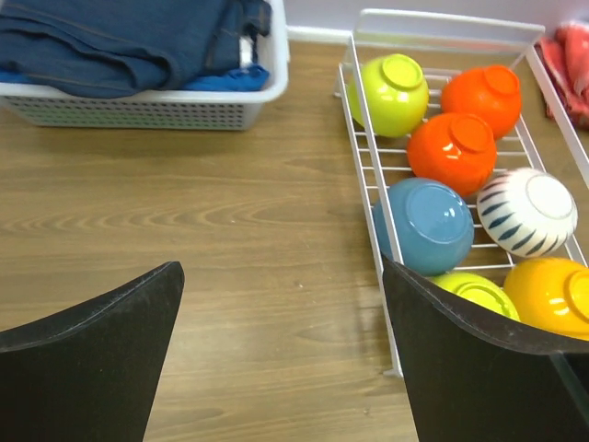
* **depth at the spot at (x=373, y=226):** 15.7 inches.
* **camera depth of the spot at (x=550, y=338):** 2.8 inches.
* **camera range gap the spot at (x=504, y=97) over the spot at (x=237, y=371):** 3.4 inches.
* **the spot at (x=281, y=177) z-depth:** 18.6 inches.
